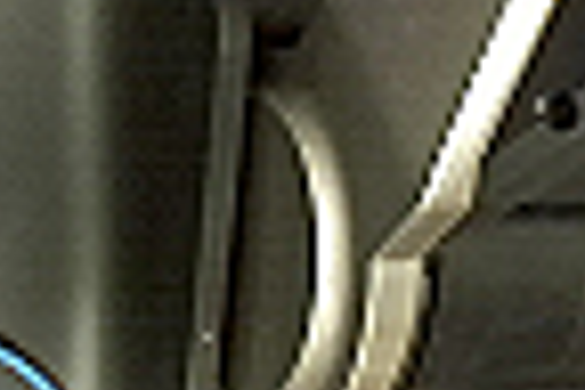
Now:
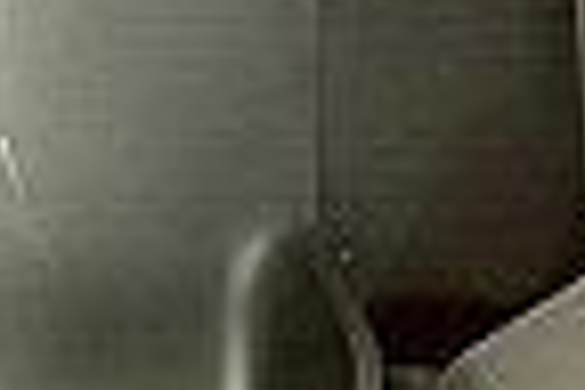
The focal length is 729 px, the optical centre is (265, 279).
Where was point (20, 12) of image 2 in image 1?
out of view
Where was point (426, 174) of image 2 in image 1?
out of view
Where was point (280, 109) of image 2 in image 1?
out of view
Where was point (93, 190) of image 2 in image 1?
out of view
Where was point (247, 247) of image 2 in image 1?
out of view
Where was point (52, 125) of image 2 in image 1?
out of view
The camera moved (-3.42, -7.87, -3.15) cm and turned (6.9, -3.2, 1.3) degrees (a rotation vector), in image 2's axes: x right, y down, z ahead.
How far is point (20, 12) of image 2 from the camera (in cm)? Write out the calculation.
In image 1: out of view, so can't triangulate
Depth by eye ≈ 24.1 cm
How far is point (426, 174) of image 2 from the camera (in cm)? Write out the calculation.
In image 1: out of view, so can't triangulate
Depth by eye ≈ 34.8 cm
